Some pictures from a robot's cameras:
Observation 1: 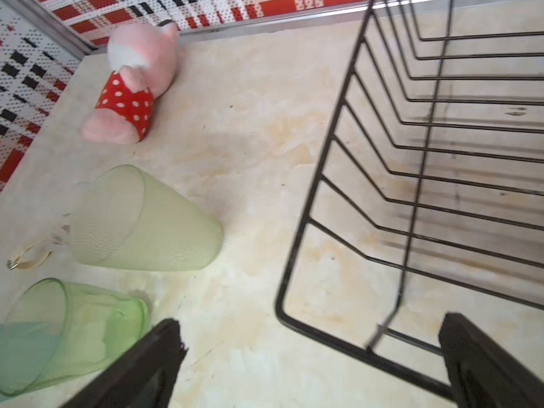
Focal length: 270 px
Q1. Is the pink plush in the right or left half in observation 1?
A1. left

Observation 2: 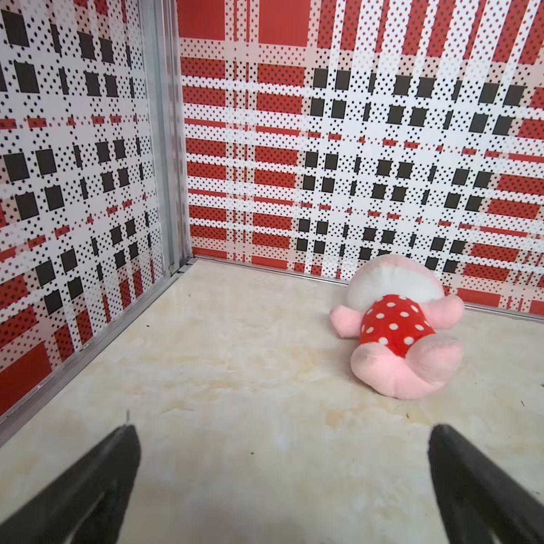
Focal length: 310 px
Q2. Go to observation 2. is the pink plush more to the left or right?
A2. right

